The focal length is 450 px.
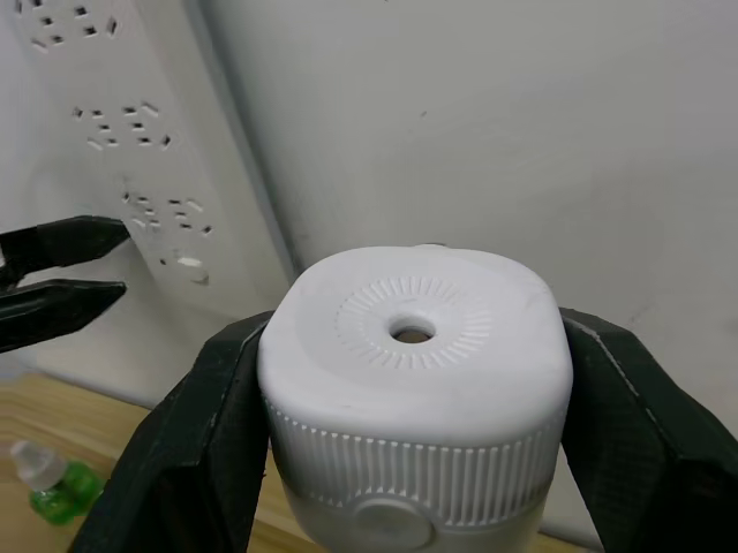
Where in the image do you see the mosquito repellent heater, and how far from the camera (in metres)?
(411, 368), 0.073 metres

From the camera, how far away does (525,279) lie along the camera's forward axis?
0.093 metres

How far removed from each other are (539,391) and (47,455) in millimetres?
398

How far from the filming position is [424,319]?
89 millimetres

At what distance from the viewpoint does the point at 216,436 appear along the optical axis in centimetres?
6.0

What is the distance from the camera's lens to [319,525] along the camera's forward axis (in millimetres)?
77

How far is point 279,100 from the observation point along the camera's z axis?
0.587 feet

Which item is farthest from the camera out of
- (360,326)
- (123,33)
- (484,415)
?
(123,33)

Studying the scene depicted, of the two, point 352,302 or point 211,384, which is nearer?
point 211,384

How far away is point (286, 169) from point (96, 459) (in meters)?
0.349

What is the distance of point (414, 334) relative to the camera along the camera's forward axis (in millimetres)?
92

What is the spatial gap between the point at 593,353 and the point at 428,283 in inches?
1.38

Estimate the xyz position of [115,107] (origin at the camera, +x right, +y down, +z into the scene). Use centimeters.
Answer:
(-10.0, -6.5, 17.4)

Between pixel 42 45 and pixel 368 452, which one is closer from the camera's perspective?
pixel 368 452

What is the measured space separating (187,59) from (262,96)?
32mm

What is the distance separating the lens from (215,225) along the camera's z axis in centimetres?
19.3

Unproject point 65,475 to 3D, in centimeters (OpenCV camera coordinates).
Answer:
(-23.8, 15.8, 34.6)

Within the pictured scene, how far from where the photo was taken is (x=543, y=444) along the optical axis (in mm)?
68
